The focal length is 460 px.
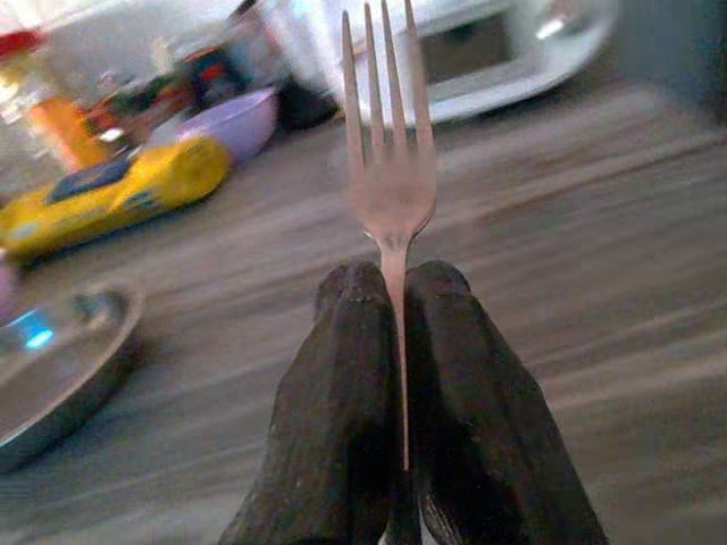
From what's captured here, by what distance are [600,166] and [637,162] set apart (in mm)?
21

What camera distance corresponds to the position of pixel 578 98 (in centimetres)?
41.3

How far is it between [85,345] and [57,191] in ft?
0.991

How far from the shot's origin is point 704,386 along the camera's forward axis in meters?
0.156

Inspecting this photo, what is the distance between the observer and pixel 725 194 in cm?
23.7

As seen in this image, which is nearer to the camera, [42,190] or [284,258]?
[284,258]

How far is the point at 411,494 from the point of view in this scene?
0.072m

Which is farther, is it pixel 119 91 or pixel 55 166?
pixel 55 166

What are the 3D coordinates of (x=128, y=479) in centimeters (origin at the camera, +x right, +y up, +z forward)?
(-10.6, -9.7, 20.7)

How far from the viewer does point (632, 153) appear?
30.2 centimetres

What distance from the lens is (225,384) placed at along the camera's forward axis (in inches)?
9.49

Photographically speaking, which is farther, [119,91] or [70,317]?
[119,91]

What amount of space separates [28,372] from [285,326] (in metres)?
0.186

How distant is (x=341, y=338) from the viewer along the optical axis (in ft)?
0.217

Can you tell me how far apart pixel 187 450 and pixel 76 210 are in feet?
1.253

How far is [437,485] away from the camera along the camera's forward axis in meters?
0.066

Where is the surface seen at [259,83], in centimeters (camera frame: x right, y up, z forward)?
(-15.6, 27.5, 69.2)
